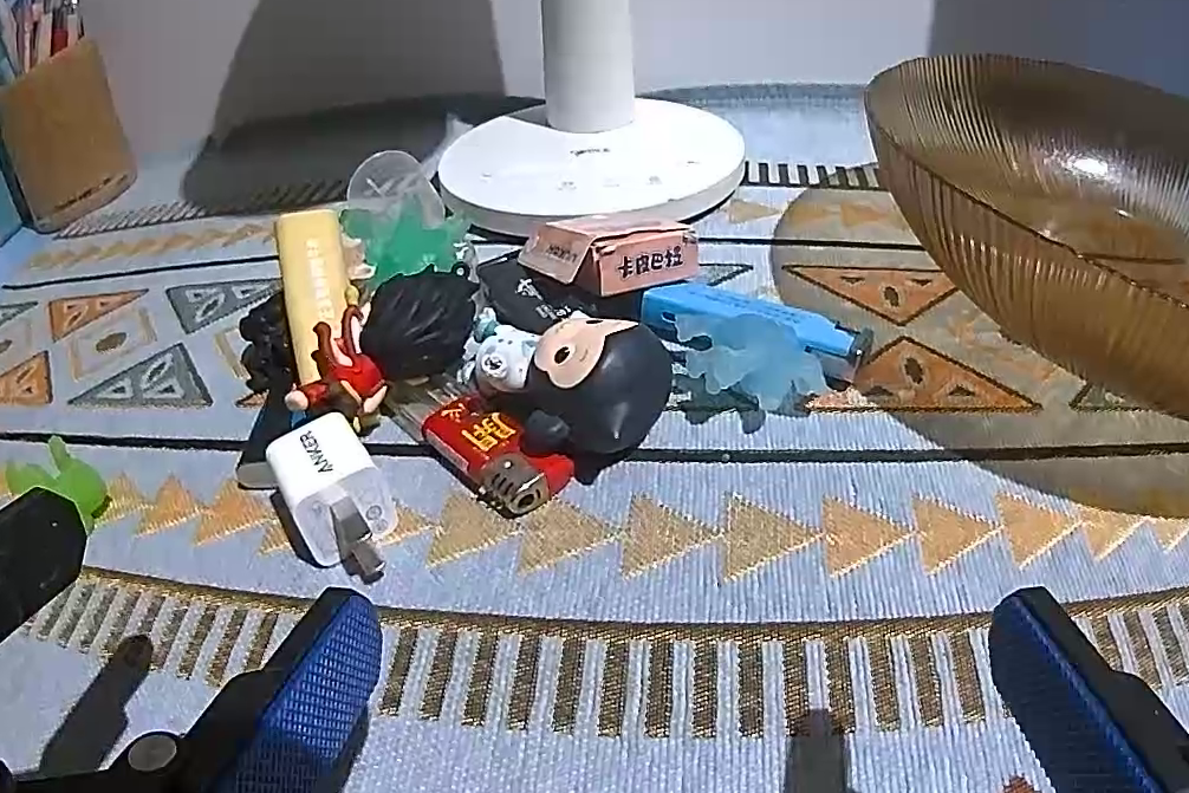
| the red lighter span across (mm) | 23 |
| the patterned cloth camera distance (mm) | 138 |
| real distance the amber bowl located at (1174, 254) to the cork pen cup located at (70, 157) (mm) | 692 |
